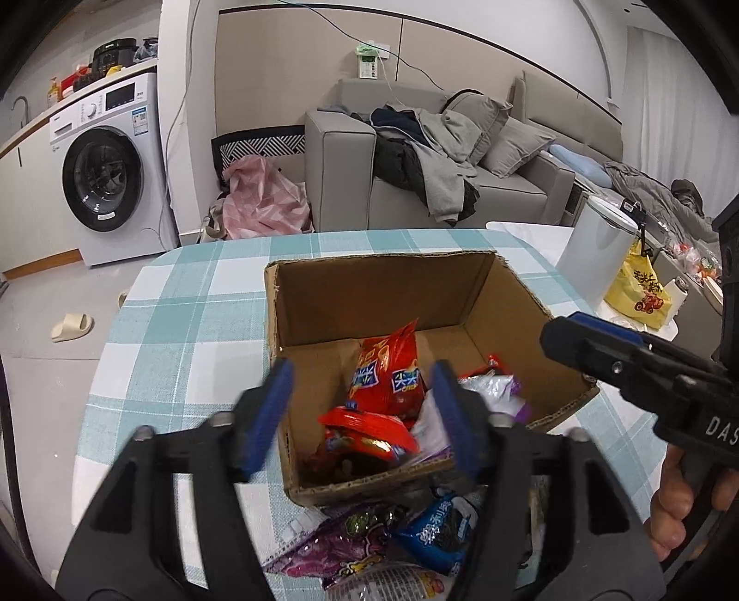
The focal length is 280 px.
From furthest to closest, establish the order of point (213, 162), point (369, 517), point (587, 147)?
point (587, 147) > point (213, 162) > point (369, 517)

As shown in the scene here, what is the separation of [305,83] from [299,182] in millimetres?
716

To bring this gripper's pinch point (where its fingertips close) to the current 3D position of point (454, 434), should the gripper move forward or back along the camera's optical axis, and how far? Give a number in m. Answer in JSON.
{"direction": "back", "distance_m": 0.053}

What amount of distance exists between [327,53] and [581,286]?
191.7 centimetres

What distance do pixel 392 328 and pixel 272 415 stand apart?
0.24 metres

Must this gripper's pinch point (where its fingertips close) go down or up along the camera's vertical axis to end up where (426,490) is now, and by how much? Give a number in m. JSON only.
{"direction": "down", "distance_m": 0.142}

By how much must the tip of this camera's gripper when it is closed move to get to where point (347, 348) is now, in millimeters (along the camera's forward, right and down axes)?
(179, -16, 30)

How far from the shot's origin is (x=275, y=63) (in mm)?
1347

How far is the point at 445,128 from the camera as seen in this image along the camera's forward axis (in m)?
1.35

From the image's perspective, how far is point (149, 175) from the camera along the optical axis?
41.73 inches

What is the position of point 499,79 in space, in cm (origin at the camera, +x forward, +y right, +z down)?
(163.7, 111.4, -171.1)

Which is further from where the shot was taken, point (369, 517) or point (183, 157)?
point (183, 157)

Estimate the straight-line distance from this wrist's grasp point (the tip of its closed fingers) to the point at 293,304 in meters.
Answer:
0.15

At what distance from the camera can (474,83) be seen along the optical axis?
5.425 ft

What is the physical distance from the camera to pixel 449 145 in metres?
1.33

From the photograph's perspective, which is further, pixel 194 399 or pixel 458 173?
pixel 458 173

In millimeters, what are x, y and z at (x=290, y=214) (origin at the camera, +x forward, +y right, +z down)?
(1564, -413, -432)

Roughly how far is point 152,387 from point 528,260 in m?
0.69

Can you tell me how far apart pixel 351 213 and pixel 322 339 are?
1.08 meters

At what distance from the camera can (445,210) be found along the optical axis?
1.27 meters

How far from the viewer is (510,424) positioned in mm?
66

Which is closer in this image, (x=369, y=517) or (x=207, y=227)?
(x=369, y=517)

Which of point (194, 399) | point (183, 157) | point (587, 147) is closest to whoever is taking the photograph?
point (194, 399)

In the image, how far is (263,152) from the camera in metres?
1.68

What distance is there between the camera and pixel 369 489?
0.12 meters

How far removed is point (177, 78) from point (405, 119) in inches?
47.23

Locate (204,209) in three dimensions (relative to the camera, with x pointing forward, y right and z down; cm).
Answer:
(141.0, -90.6, -46.0)
